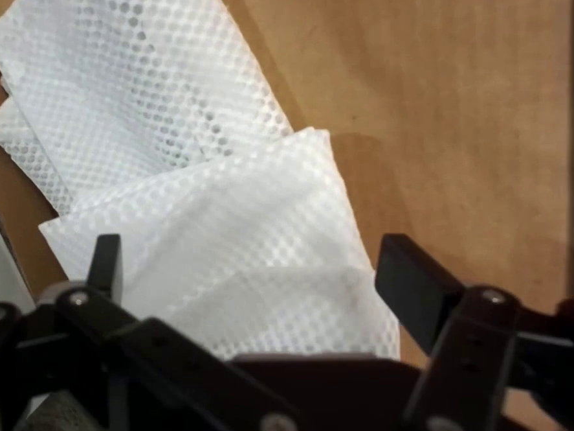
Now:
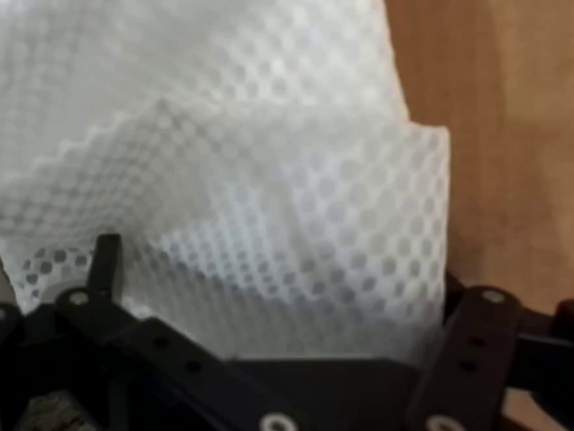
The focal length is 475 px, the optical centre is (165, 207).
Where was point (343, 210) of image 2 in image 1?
[334, 330]
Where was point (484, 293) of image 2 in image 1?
on the gripper
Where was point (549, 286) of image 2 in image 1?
hidden
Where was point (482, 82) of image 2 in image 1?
hidden
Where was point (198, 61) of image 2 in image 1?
[245, 237]
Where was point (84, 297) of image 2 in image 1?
on the gripper
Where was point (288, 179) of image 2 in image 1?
[300, 307]
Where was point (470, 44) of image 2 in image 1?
[395, 221]
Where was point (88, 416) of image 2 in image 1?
on the gripper
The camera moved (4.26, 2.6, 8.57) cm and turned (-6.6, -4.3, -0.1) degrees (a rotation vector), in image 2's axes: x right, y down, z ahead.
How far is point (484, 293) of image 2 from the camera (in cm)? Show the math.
In image 1: it moves with the camera, so can't triangulate
Depth ≈ 11.7 cm
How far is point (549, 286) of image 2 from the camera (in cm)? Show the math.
In image 1: hidden, so can't triangulate
Depth ≈ 15.0 cm
